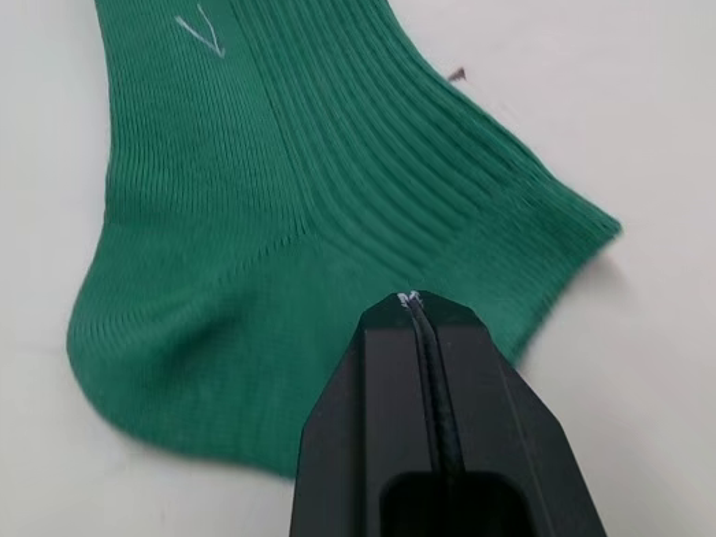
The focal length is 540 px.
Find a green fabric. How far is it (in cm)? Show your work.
Pixel: (301, 174)
Opposite edges: (107, 195), (595, 208)
Apparent size = √((595 − 107)² + (208 − 195)²) = 488 px
Real size ≈ 10.1 cm
Distance from the camera = focal length × real size ÷ apparent size = 540 × 10.1 ÷ 488 = 11.2 cm
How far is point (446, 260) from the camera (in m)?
0.107
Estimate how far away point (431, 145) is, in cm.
11.9
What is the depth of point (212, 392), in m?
0.093
